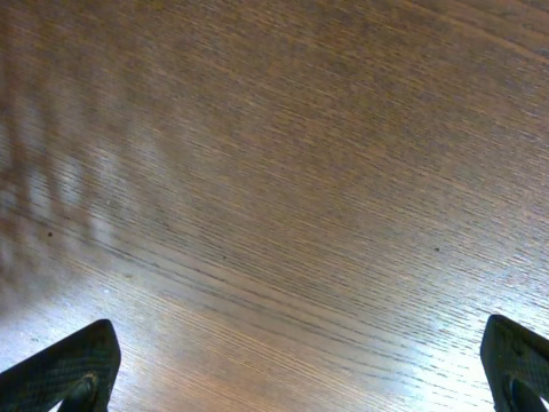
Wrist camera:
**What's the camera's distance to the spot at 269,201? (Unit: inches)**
Close to 7.0 inches.

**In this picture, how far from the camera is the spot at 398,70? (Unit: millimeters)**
Somewhere near 141 millimeters.

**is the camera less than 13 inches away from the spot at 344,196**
yes

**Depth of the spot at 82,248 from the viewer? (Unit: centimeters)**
22.3 centimeters, roughly.

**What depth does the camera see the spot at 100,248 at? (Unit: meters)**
Estimated at 0.219 meters.

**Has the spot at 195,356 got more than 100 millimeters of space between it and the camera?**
yes

